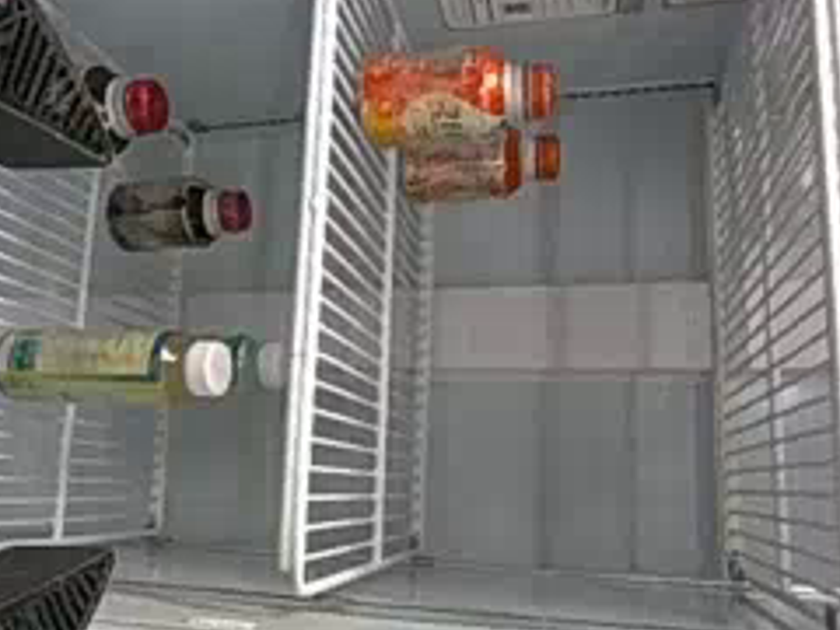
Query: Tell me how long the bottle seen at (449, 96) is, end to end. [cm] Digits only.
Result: 13.1
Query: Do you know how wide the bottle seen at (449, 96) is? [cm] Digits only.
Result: 5.7
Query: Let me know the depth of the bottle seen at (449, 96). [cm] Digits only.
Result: 50.5
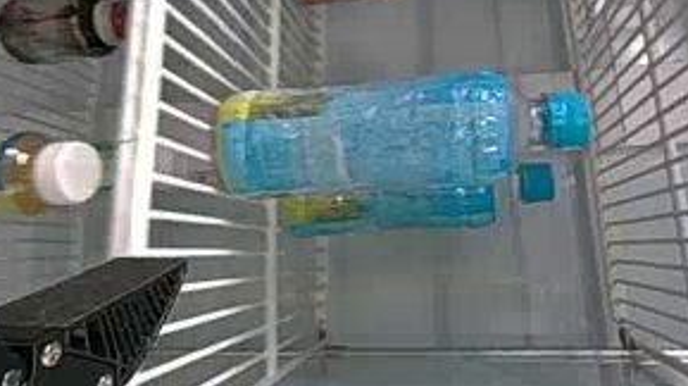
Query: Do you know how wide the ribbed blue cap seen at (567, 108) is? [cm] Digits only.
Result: 2.4
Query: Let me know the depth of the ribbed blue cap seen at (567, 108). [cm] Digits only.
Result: 28.0
